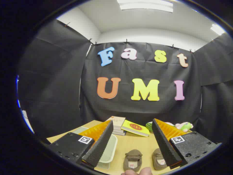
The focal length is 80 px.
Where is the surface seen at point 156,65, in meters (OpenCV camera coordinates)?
(0.531, -0.360, 0.940)

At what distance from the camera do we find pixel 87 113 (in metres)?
1.073

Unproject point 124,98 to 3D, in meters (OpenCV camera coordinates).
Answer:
(0.101, 0.160, 0.972)

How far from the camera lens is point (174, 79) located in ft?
2.766

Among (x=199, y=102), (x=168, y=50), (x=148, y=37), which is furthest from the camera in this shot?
(x=148, y=37)

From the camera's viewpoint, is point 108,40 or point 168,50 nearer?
point 168,50

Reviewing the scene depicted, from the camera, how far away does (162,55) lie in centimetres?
93.3

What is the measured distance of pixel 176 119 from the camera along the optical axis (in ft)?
2.430

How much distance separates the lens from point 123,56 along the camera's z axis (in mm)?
1098

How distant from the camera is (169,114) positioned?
78.5 cm

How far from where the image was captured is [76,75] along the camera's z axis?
1088 mm

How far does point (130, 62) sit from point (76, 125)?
1314 mm

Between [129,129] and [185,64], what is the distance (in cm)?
123.6

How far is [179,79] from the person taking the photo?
32.15 inches

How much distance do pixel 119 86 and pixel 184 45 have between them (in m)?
1.647

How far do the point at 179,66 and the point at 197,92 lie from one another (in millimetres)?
525

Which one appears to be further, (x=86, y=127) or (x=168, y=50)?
(x=168, y=50)
